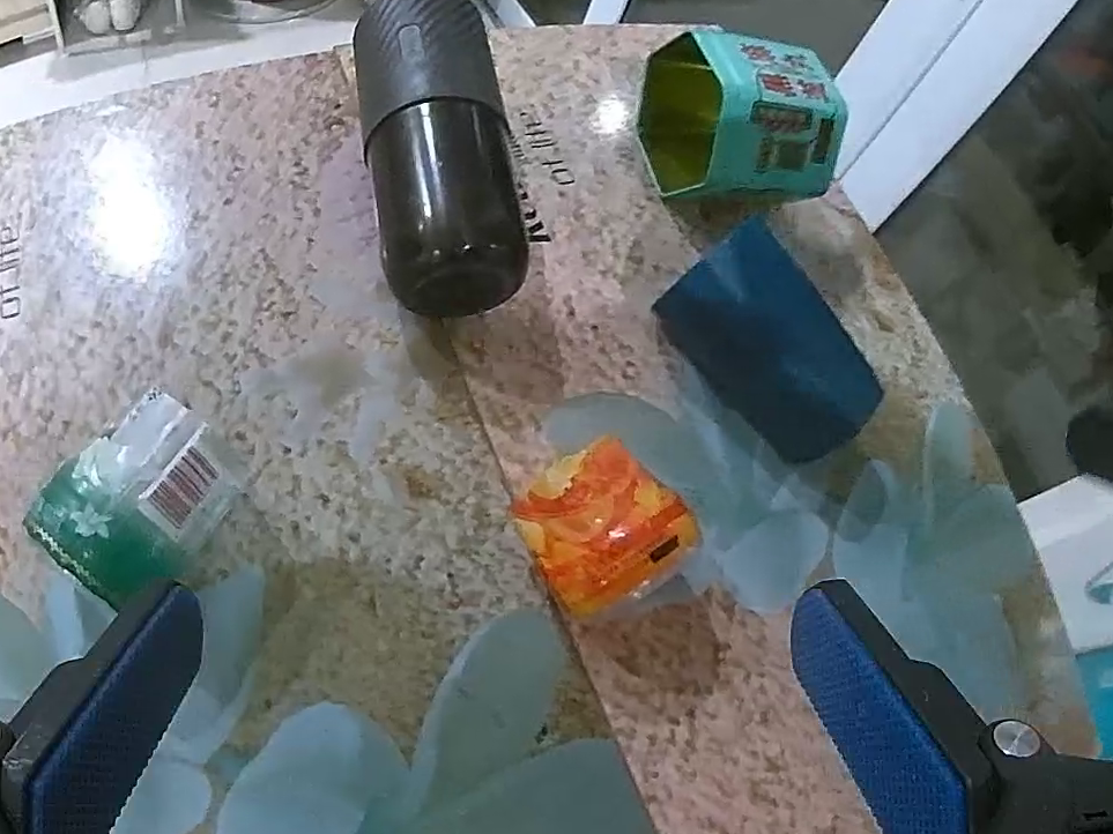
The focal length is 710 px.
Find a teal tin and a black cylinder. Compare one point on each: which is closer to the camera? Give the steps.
Teal tin: pixel (737, 113), depth ≈ 34.6 cm
Black cylinder: pixel (436, 134), depth ≈ 31.2 cm
Comparison: 31.2 < 34.6
Closer: black cylinder
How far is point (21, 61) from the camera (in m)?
1.27
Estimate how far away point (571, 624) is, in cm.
29.9
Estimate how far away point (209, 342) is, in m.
0.32
